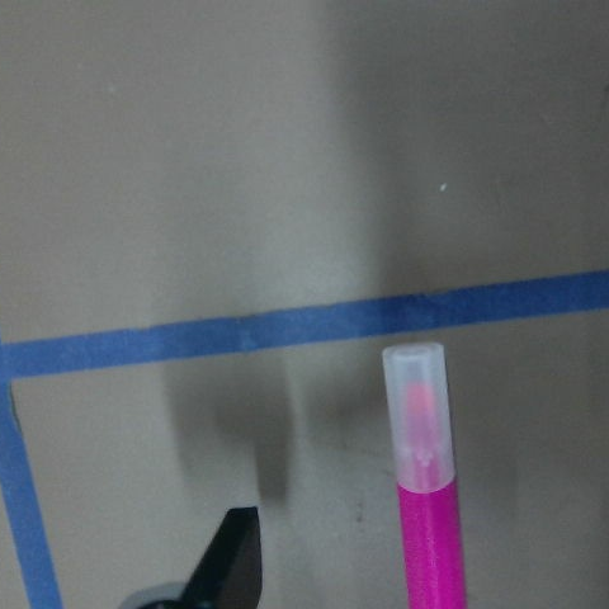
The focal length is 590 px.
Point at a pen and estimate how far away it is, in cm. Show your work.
Location: (414, 367)
Opposite edges: (397, 480), (454, 474)
Size in the image = √((454 - 397)² + (480 - 474)²) = 57 px
True size ≈ 1.5 cm
Depth = focal length · true size / size in the image = 590 · 1.5 / 57 = 15.5 cm
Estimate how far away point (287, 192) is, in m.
0.152
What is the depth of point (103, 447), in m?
0.165
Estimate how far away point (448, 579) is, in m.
0.159
